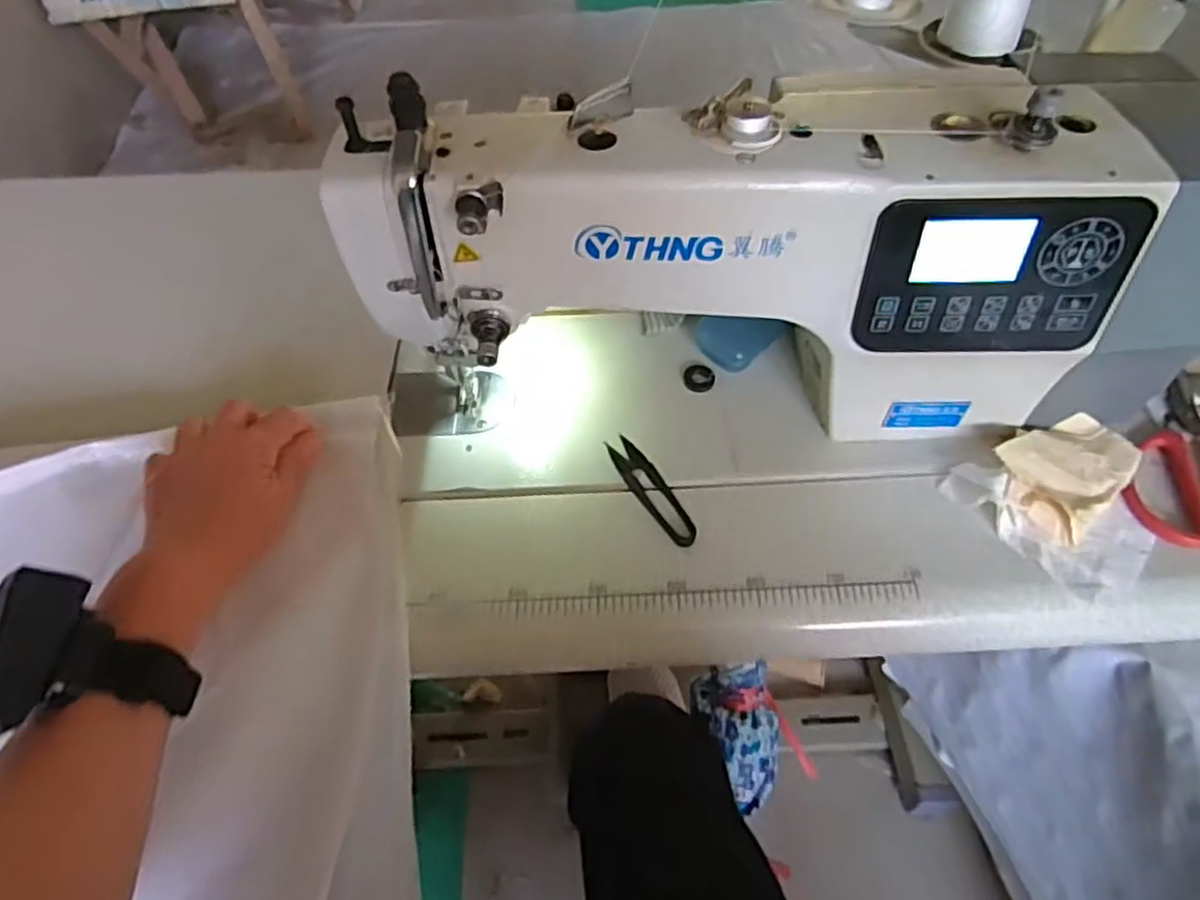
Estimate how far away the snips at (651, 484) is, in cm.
52.3
